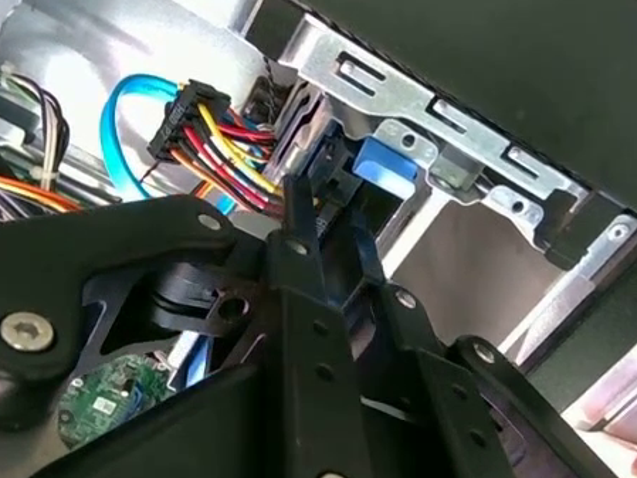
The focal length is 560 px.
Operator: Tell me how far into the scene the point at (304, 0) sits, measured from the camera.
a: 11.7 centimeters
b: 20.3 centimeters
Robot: a
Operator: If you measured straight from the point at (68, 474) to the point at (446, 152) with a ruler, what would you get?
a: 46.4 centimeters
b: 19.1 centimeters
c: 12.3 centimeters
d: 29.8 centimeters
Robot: c
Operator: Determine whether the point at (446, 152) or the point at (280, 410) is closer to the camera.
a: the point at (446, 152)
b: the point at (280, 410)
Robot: b
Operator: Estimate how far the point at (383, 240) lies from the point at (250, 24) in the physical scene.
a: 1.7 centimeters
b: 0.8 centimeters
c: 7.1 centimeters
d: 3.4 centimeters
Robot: c
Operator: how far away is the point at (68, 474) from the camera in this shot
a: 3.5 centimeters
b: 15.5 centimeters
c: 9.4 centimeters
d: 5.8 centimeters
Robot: d
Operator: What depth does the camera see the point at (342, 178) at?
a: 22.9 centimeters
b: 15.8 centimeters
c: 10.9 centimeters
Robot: b
